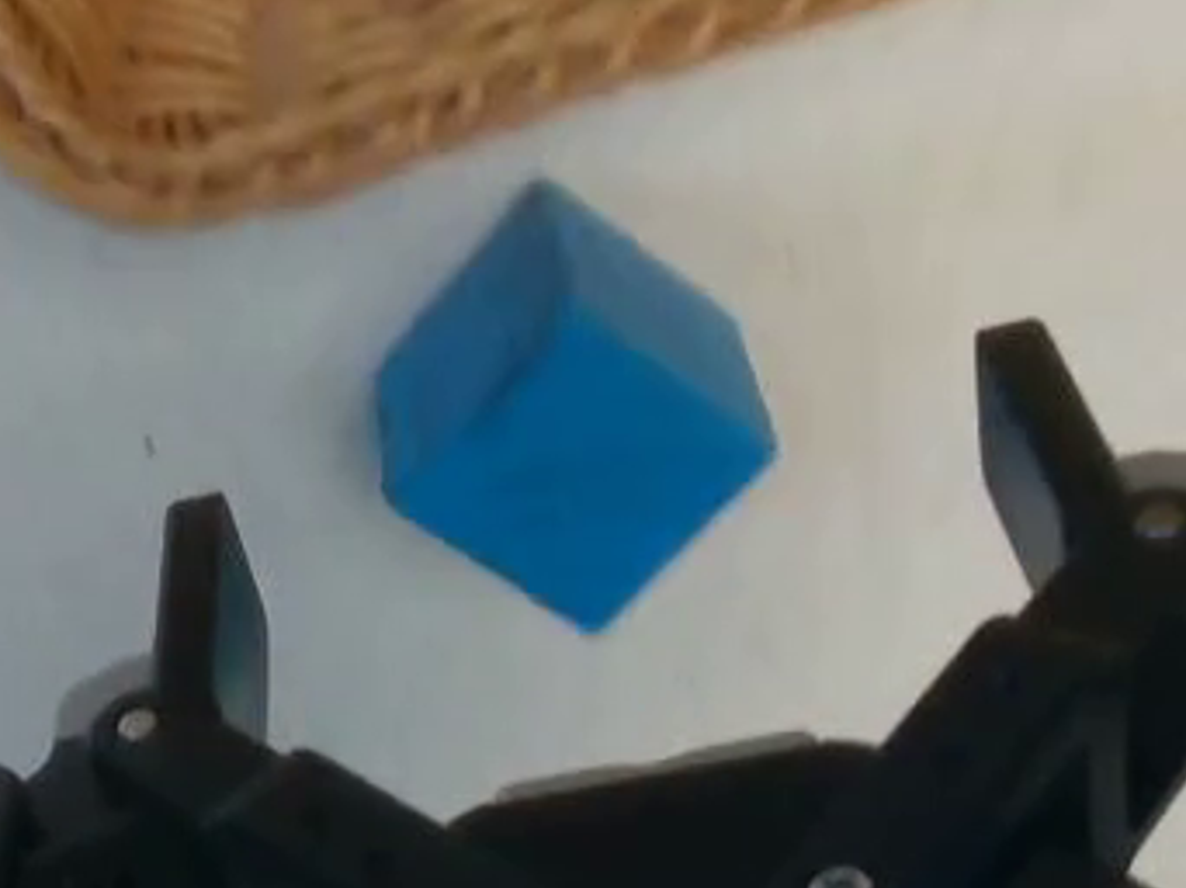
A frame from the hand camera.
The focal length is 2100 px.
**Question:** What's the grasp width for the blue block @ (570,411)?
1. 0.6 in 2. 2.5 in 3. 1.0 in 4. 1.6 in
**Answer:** 2.

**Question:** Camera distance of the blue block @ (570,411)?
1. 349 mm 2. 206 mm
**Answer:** 1.

